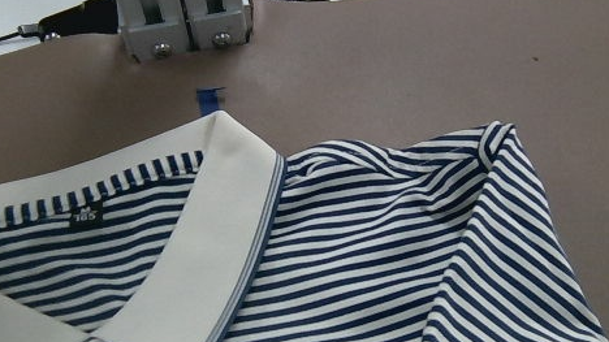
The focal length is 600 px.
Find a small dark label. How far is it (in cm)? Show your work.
Location: (86, 217)
Edges: (70, 217), (102, 213)
Size in the image = √((102 - 70)² + (217 - 213)²) = 32 px
Physical size ≈ 1.4 cm
Depth = focal length · physical size / size in the image = 600 · 1.4 / 32 = 26.2 cm
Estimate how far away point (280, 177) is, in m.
0.284
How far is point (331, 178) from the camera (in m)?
0.284
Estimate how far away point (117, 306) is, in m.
0.256
